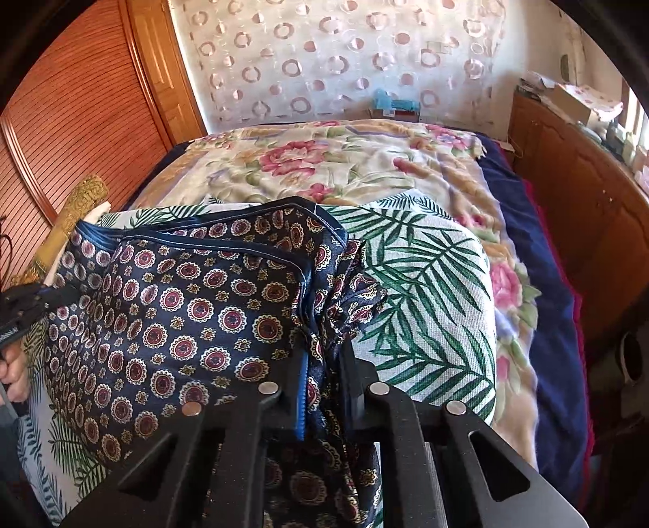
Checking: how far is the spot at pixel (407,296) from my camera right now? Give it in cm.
The camera is 17.0 centimetres from the spot at pixel (407,296).

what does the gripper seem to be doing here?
it seems to be handling or folding a dark patterned piece of fabric over a bed.

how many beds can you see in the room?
there's one bed.

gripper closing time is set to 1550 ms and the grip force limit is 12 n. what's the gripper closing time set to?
the gripper closing time is set to 1550 ms.

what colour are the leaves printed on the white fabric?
the leaves are green.

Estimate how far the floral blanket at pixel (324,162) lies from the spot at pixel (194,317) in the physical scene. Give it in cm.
The distance is about 82.1 centimetres.

